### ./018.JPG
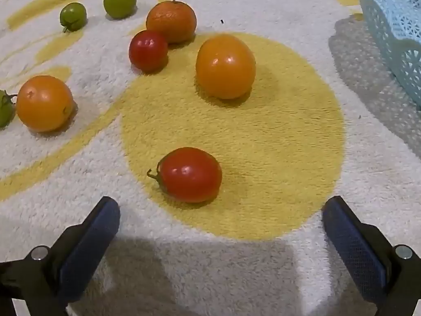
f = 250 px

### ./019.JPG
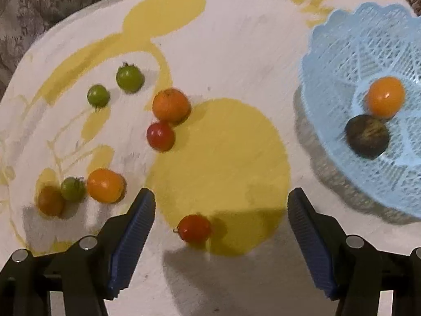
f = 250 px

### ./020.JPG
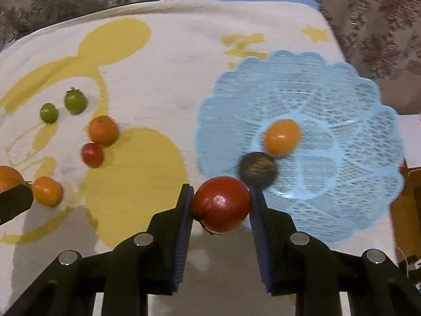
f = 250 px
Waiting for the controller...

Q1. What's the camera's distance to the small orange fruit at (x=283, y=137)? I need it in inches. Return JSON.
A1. {"estimate_in": 9.9}

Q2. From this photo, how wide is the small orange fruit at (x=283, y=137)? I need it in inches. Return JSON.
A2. {"estimate_in": 1.7}

